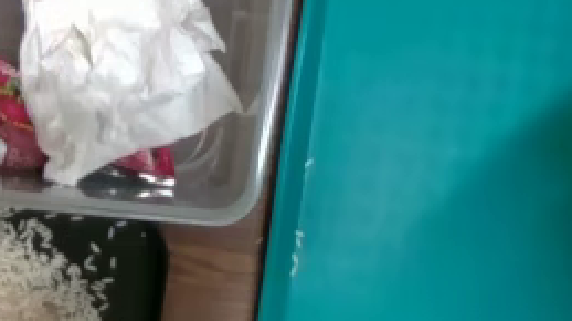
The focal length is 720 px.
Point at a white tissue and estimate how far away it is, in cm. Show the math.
Position in the image: (126, 89)
Edge pixels: (21, 47), (204, 6)
Size in the image = √((204 − 21)² + (47 − 6)²) = 188 px
Actual size ≈ 9.8 cm
Depth = focal length × actual size ÷ size in the image = 720 × 9.8 ÷ 188 = 37.5 cm
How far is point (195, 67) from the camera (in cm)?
37.8
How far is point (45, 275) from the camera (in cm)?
40.4
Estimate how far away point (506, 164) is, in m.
0.427
